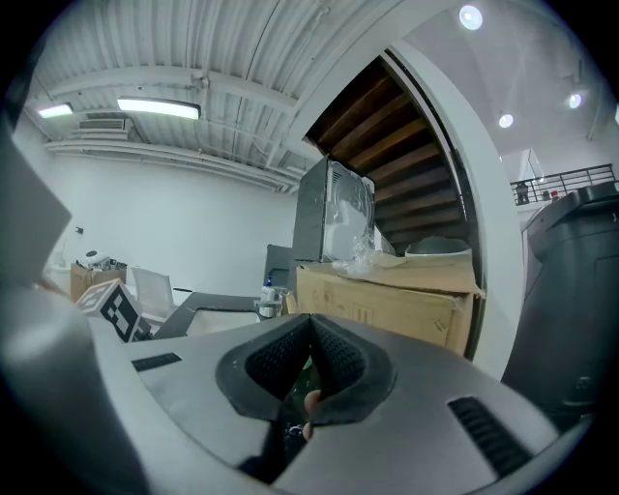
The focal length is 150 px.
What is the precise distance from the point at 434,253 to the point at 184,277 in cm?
310.5

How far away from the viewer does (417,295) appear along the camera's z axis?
0.180 meters

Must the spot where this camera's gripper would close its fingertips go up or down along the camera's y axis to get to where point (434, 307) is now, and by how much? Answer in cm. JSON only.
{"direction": "down", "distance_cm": 3.5}

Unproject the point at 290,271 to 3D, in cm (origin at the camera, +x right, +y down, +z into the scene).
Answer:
(-18.3, 24.6, 131.8)

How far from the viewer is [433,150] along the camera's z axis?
0.963m

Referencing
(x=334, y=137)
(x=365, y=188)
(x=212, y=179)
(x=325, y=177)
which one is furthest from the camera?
(x=212, y=179)

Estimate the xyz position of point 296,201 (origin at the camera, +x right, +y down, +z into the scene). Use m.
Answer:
(-0.300, -0.906, 3.010)

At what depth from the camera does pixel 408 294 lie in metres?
0.191

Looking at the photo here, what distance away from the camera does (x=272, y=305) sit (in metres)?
0.568

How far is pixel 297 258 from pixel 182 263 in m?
2.080

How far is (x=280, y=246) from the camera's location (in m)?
2.757

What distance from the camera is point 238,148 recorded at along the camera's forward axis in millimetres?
2049

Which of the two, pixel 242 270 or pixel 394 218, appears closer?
pixel 394 218

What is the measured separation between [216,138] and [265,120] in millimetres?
936

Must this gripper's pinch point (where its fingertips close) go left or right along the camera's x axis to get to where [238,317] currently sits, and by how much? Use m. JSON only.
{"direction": "left", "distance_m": 0.339}

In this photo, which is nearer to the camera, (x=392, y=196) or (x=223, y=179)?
(x=392, y=196)

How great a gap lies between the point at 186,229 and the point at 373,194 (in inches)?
107.44

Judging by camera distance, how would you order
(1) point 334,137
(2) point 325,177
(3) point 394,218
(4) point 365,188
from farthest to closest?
(3) point 394,218 > (1) point 334,137 > (4) point 365,188 > (2) point 325,177

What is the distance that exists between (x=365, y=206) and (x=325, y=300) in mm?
992

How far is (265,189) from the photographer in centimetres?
269.9

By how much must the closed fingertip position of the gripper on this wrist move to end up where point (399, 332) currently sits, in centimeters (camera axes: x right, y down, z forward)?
(15.4, 9.2, 9.1)

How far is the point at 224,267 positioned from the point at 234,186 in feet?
4.814

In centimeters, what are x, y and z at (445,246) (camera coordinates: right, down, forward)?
(90.4, 1.1, 77.8)

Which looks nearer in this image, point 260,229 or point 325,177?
point 325,177

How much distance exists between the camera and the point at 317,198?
107.0cm

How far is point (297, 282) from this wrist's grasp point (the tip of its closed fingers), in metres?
0.470

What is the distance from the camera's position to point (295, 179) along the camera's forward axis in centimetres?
254.4
